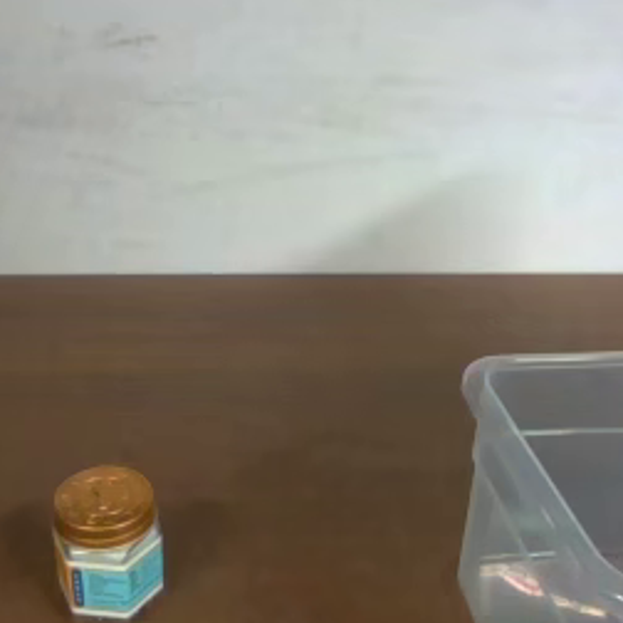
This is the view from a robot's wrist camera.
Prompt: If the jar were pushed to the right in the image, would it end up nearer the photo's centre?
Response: Yes.

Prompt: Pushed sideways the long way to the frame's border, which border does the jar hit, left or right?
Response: Right.

